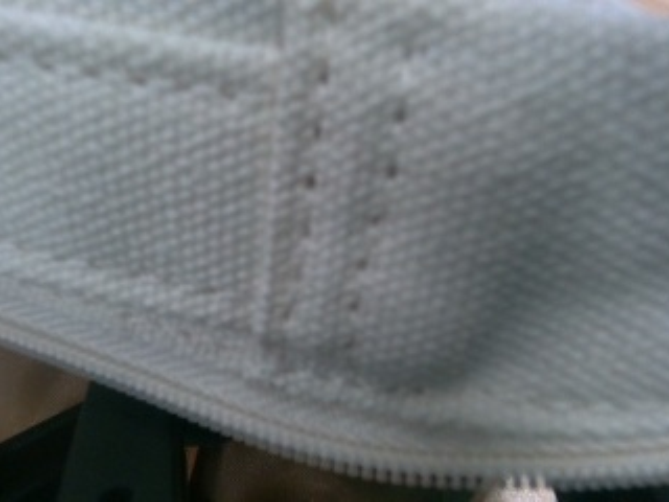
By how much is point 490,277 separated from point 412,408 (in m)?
0.021

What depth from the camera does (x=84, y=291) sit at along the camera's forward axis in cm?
6.3

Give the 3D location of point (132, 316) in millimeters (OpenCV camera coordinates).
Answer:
(-29, 9, 63)

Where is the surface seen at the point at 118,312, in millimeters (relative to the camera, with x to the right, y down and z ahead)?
(-31, 9, 63)

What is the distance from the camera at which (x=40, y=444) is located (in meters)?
0.063

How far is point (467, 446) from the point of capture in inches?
2.36

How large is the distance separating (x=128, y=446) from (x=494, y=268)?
51mm

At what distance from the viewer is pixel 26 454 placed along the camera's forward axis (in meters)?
0.062

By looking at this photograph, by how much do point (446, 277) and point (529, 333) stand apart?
0.045ft

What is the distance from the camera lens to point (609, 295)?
2.25 inches

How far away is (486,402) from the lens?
62 mm

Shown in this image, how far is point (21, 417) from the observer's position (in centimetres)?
9.3

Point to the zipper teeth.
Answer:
(364, 469)

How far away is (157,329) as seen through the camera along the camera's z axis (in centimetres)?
6.3
